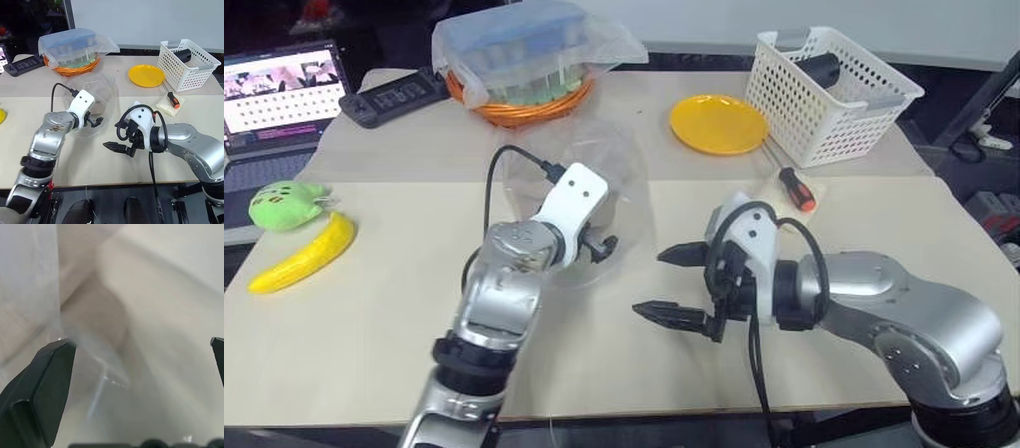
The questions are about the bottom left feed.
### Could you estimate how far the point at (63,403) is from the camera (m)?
0.083 m

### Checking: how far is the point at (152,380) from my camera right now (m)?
0.146 m

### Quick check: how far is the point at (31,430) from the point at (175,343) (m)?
0.118 m

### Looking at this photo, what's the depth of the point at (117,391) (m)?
0.148 m

